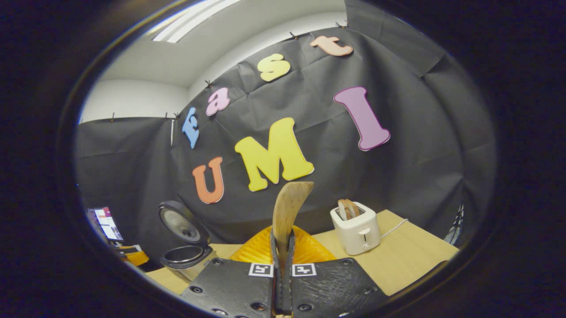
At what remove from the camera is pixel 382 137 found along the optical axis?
44.6 centimetres

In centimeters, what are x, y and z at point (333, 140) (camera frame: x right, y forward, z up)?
(20.0, 52.6, 14.1)

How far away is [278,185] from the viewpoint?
63.5 cm

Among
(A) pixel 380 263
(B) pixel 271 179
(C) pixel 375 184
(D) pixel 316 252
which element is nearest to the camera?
(D) pixel 316 252

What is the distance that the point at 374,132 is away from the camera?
45.5 cm

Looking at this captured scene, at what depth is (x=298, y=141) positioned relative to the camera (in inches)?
22.91

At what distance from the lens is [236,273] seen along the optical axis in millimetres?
57

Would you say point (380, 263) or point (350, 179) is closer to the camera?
point (380, 263)

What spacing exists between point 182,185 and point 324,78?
1198 millimetres

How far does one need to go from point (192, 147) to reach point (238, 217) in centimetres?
63.5

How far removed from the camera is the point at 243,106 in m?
0.671

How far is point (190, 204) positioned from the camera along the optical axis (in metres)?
0.904

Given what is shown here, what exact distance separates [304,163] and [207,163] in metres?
0.579

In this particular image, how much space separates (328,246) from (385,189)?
34.5 cm

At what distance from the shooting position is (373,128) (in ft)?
1.488

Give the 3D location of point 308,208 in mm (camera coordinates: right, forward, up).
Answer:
(116, 595, -173)

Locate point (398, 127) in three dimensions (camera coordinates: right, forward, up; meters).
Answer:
(0.461, 0.407, 0.200)

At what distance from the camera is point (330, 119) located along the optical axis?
51.7 centimetres

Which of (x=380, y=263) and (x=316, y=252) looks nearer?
(x=316, y=252)

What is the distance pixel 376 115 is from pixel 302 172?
16.15 inches

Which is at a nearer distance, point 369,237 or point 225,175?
point 369,237

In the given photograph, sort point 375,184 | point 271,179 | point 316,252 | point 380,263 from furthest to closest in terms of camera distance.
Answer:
point 271,179 > point 375,184 > point 380,263 > point 316,252

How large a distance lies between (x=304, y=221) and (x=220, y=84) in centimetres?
106.1
